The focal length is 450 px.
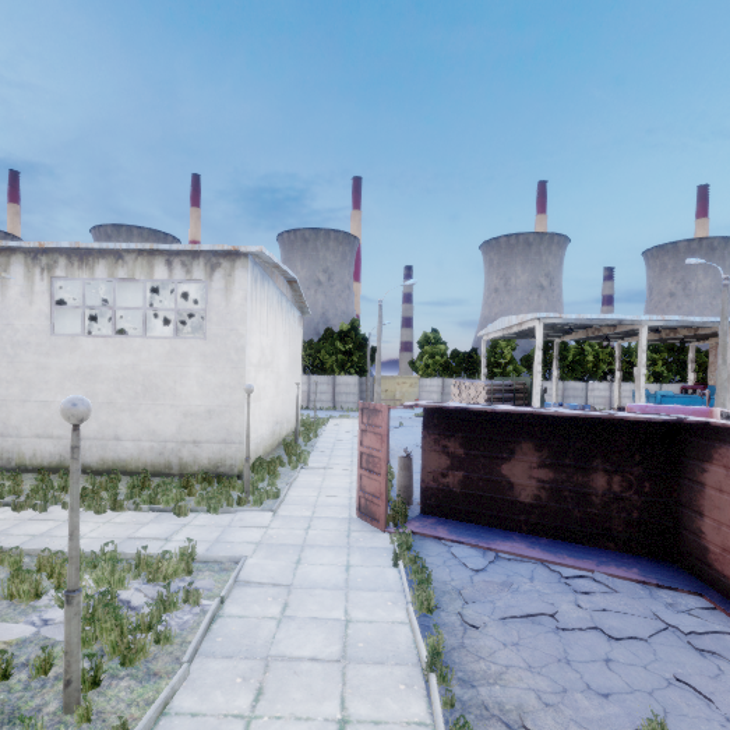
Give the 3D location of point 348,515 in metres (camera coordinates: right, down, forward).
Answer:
(-0.47, 4.10, 11.87)

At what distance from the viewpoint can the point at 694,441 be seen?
8829 millimetres

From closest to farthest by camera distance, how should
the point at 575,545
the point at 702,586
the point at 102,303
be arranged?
the point at 702,586 → the point at 575,545 → the point at 102,303

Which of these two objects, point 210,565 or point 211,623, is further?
point 210,565

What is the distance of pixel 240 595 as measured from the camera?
7331 mm

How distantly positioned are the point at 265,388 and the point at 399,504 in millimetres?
9165

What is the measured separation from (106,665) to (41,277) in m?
14.7

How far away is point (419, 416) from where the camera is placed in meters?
42.9

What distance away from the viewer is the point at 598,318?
30908 mm

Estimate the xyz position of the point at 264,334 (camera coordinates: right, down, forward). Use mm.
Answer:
(-4265, -1238, 18675)

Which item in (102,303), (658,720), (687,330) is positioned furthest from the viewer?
(687,330)

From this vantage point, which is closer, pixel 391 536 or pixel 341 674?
pixel 341 674

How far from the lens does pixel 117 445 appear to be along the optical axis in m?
15.3

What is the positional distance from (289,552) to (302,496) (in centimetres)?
439

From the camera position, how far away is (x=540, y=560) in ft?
30.1

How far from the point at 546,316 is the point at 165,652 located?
29.7 m

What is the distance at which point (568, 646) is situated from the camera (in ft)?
20.7

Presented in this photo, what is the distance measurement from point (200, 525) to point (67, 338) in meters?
9.41

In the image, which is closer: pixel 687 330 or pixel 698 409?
pixel 698 409

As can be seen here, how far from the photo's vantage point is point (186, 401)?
15438 mm

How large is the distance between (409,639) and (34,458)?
15349 mm

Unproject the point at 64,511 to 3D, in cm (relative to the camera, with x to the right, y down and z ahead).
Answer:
(-781, 383, 1109)

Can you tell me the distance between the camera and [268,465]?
640 inches
